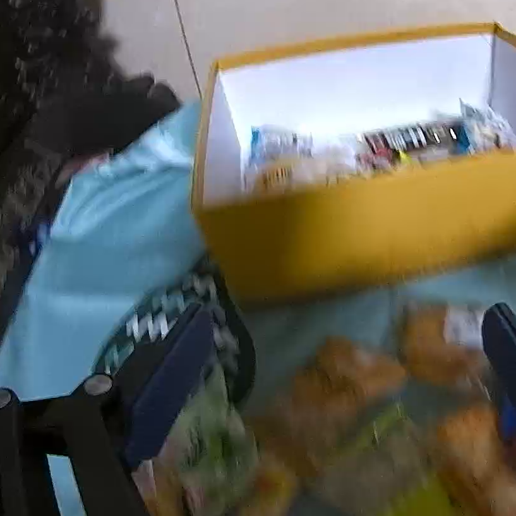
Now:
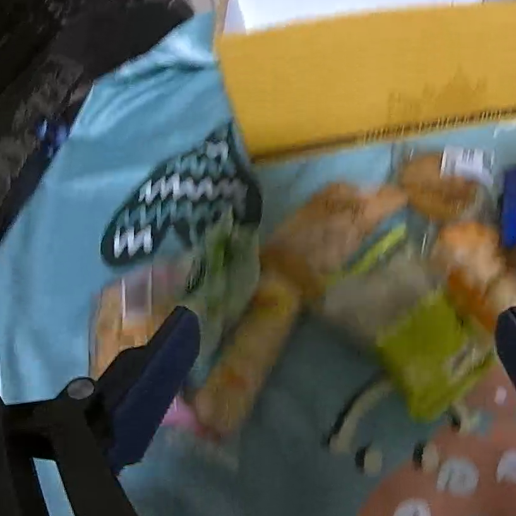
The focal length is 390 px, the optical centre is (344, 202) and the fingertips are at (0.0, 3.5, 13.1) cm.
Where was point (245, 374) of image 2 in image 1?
out of view
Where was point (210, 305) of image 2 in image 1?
[211, 491]
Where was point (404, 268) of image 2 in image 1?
[400, 448]
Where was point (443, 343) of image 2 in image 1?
out of view
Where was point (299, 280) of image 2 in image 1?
[297, 464]
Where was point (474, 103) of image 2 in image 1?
[481, 246]
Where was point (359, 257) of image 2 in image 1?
[356, 434]
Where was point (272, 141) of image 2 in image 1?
[263, 292]
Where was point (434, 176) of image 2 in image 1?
[435, 343]
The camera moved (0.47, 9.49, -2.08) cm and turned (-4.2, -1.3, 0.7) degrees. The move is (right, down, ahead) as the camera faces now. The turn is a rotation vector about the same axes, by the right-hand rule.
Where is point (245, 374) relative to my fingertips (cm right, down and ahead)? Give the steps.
Match in image 1: out of view, so can't triangulate
Depth by eye: about 18.7 cm
Right of the camera: about -5.3 cm
Down from the camera: about 9.1 cm
Offset = (right, down, depth) - fingertips = (-5.3, 9.1, 18.7) - (0.0, 3.5, 13.1) = (-5.3, 5.6, 5.6) cm
Between the fingers? no
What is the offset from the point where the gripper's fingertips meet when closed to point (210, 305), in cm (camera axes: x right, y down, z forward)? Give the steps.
Match in image 1: (211, 491)
Lens distortion: too large to triangulate
Depth by eye: about 20.4 cm
Right of the camera: about -7.5 cm
Down from the camera: about 5.7 cm
Offset = (right, down, depth) - fingertips = (-7.5, 5.7, 20.4) - (0.0, 3.5, 13.1) = (-7.5, 2.2, 7.3) cm
Between the fingers? no
